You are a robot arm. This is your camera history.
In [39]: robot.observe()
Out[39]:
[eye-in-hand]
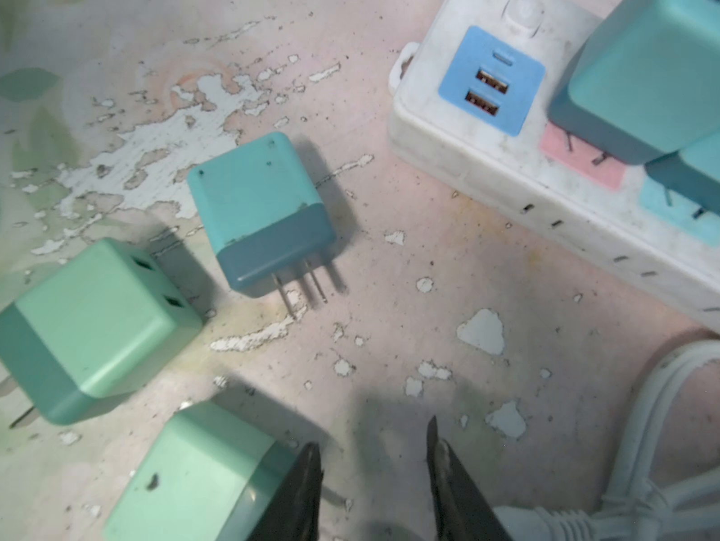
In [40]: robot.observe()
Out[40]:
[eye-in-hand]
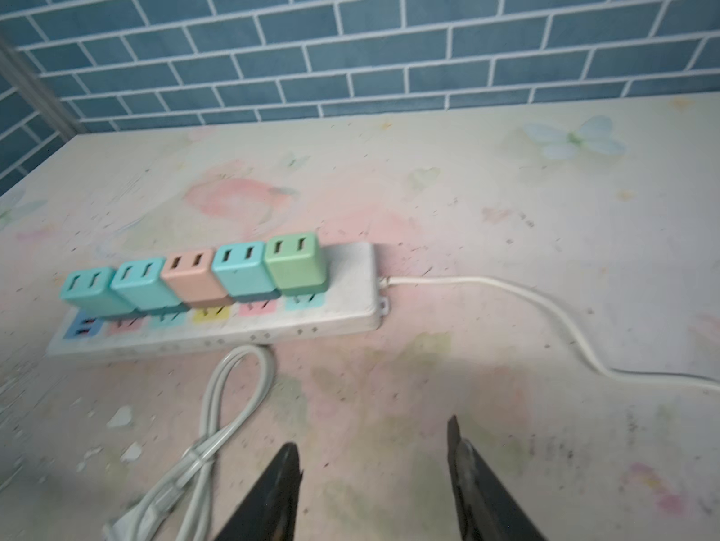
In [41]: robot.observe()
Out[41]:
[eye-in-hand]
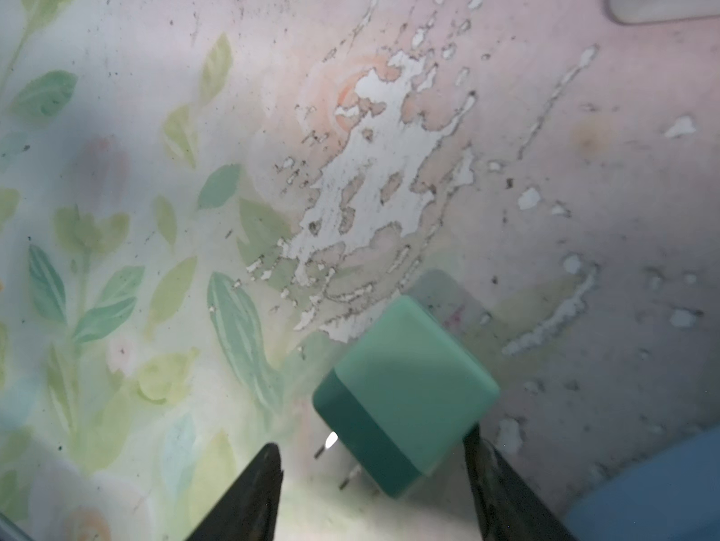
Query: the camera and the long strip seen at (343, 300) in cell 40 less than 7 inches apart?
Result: Nope.
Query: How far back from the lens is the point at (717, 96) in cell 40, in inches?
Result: 15.0
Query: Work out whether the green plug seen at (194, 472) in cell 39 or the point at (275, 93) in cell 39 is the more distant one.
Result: point at (275, 93) in cell 39
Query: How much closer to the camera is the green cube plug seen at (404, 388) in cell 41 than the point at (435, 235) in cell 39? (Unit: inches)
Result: 2.0
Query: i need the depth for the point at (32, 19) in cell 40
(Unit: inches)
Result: 21.7
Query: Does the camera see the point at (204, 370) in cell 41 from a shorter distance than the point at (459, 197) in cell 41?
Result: Nope.
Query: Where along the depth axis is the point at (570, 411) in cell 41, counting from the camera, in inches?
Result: 3.8
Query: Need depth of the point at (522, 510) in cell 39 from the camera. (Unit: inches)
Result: 4.5
